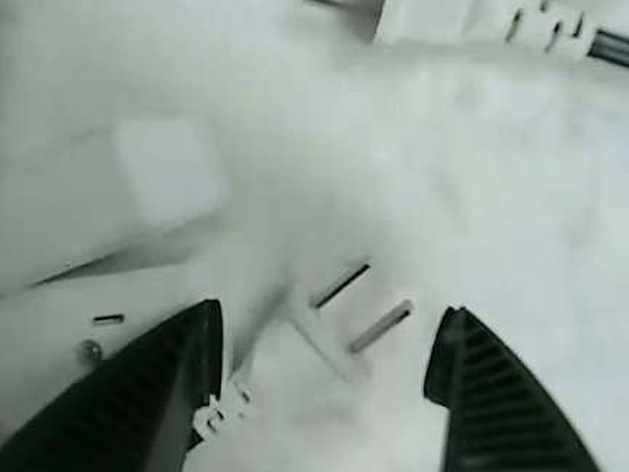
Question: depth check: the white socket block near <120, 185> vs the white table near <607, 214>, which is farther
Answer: The white table lies farther out.

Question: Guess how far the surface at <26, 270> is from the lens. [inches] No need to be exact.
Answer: Depth: 5 in.

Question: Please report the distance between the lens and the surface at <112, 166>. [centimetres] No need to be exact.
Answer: About 12 cm.

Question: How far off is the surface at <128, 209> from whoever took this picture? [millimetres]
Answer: I'd say 124 mm.

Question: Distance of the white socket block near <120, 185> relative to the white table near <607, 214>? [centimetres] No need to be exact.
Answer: It's about 10 cm.

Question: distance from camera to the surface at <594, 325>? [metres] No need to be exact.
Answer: The depth is 0.15 m.

